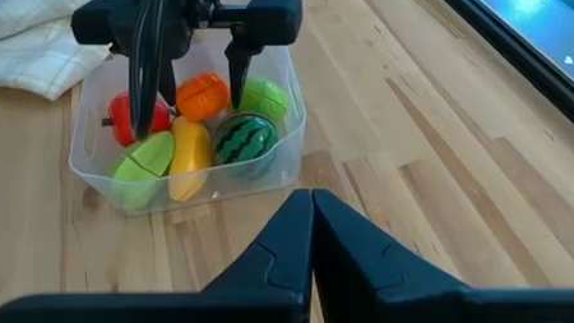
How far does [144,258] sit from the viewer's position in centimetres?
35.9

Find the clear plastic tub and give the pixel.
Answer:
(274, 165)

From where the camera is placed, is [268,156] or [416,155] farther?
[416,155]

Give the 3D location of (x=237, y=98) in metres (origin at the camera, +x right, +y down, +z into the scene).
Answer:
(-0.046, -0.059, 0.385)

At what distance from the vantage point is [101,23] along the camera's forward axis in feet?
1.010

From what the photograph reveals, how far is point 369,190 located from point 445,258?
8.5cm

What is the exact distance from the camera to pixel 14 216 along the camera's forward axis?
1.281ft

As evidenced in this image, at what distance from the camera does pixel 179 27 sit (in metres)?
0.279

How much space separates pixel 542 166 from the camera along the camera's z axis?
15.33 inches

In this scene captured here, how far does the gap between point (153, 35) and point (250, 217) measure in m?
0.200

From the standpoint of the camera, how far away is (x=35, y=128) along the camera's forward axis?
1.503 feet

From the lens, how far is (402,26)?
0.522 meters

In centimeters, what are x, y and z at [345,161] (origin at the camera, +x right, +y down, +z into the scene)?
(5.6, -0.1, 40.7)

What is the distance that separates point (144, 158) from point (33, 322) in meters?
0.351

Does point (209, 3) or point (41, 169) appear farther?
point (41, 169)

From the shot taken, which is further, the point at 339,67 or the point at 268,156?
the point at 339,67

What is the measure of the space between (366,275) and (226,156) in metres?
0.320

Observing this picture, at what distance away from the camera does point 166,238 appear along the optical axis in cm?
37.0
